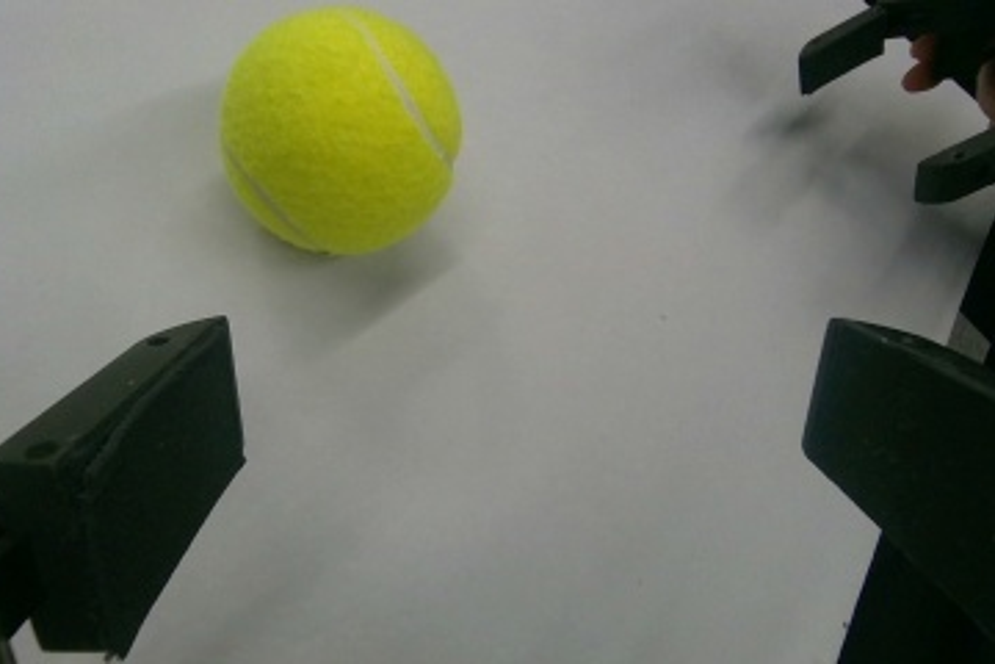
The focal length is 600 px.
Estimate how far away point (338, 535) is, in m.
0.16
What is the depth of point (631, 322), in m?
0.22
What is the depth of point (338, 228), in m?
0.16
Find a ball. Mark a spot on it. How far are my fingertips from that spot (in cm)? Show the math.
Where the fingertips would meet: at (512, 343), depth ≈ 11.2 cm
Ball: at (338, 123), depth ≈ 14.0 cm
Ahead = object depth − fingertip depth = 14.0 − 11.2 = 2.8 cm
Right of the fingertips ≈ -3.8 cm
Down from the fingertips ≈ -5.1 cm
Distance = √(ahead² + right² + down²) = √(2.8² + (-3.8)² + (-5.1)²) = 6.9 cm
